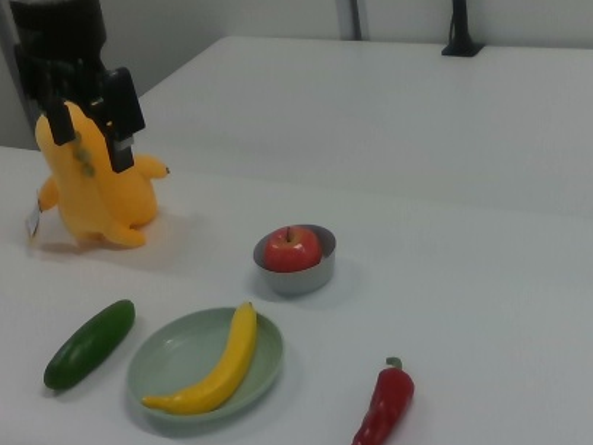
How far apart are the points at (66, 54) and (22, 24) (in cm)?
4.3
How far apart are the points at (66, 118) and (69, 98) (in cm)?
6.3
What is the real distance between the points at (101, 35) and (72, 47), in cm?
3.2
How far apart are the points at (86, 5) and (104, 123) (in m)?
0.105
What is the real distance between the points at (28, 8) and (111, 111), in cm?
11.1
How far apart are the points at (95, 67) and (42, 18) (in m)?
0.063
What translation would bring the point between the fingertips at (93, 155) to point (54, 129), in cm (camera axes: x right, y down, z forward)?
-4.1, -2.6, 0.6
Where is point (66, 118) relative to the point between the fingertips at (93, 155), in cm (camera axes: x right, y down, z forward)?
-3.1, -3.7, 1.3
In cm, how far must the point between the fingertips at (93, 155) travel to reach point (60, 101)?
6.3
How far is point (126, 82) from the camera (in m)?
0.781
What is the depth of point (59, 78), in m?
0.815
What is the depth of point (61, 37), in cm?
75.9
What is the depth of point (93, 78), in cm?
78.6
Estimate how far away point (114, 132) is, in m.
0.806
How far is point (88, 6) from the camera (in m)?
0.764
